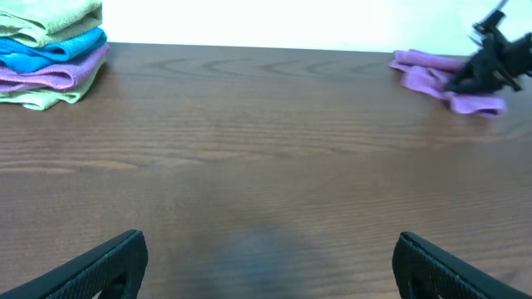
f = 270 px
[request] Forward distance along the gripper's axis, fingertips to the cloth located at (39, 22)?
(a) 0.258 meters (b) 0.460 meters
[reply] a
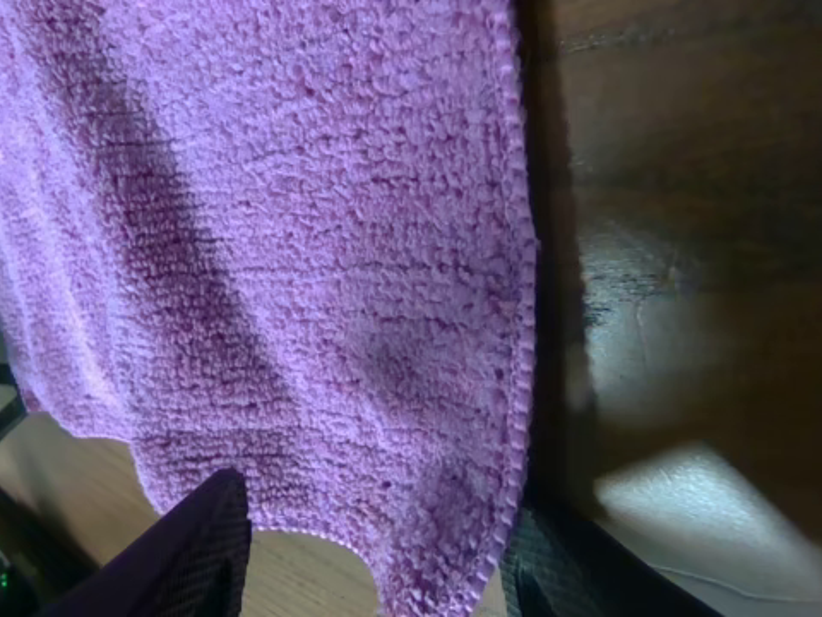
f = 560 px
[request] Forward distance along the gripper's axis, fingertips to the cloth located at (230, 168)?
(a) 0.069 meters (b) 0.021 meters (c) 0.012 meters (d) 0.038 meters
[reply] d
